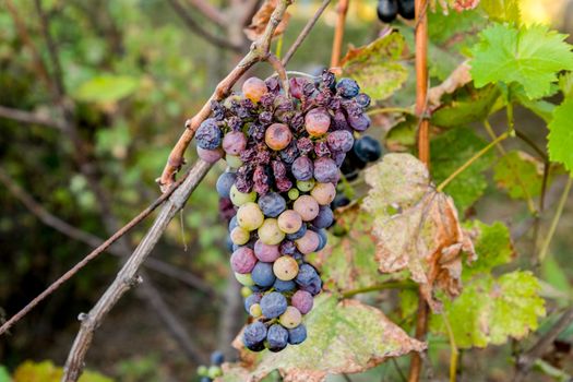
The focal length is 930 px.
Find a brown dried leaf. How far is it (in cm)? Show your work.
Position in the image: (416, 226)
Opposite edges: (384, 156), (451, 296)
Size in the image = sqrt((451 - 384)^2 + (296 - 156)^2) = 155 px
Physical size ≈ 9.7 cm
Depth = focal length * physical size / size in the image = 930 * 9.7 / 155 = 58.2 cm
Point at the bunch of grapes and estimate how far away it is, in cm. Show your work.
Position in the image: (281, 191)
Opposite edges: (263, 348), (294, 78)
Size in the image = sqrt((294 - 263)^2 + (348 - 78)^2) = 272 px
Physical size ≈ 14.8 cm
Depth = focal length * physical size / size in the image = 930 * 14.8 / 272 = 50.6 cm
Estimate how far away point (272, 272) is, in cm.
51.6
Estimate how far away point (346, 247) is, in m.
0.667
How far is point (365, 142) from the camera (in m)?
0.683
